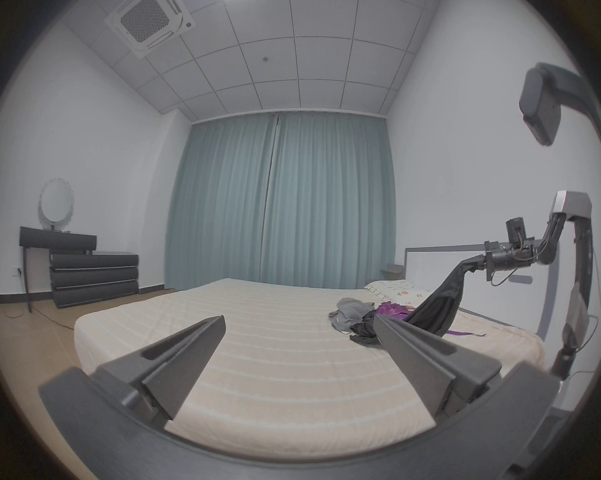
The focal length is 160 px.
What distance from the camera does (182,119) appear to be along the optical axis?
6.503 feet

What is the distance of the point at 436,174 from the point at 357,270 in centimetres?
134.8

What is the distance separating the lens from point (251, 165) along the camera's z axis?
2090 millimetres

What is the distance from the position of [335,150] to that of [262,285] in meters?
1.959

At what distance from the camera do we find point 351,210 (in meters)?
1.967

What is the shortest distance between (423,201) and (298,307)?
1.508 meters

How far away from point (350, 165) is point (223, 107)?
7.201ft

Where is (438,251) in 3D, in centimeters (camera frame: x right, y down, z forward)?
(114.6, 9.7, 108.7)

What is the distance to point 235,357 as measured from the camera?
0.439 m

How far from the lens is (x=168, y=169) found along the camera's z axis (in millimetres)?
1994

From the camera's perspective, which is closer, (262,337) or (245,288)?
(262,337)

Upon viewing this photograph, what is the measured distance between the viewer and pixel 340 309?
0.776m

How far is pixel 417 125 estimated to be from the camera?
125.3cm

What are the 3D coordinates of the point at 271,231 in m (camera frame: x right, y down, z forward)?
(-0.347, -0.100, 2.000)

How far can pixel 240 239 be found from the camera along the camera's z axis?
79.27 inches

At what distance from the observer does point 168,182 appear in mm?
2047

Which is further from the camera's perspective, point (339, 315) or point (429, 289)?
point (429, 289)

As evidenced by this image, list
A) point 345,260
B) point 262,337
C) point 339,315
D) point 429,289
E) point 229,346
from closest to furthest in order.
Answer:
point 229,346 → point 262,337 → point 339,315 → point 429,289 → point 345,260

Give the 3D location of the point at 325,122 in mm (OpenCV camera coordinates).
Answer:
(382, -1749, 2083)

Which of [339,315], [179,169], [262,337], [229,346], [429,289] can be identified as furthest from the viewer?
[179,169]

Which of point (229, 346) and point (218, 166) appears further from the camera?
point (218, 166)

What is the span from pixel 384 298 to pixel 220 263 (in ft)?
6.341

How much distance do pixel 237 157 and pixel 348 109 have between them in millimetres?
1837
